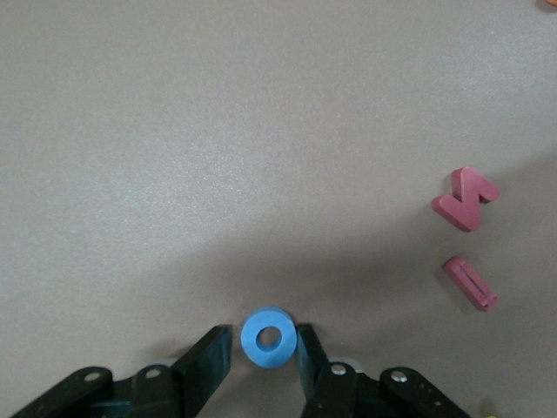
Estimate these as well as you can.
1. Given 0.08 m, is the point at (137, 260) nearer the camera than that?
No.
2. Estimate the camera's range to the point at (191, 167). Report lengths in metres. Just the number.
0.157
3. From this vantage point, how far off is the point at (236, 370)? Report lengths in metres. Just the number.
0.154
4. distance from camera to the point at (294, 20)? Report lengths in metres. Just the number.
0.161
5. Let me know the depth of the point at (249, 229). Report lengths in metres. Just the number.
0.157
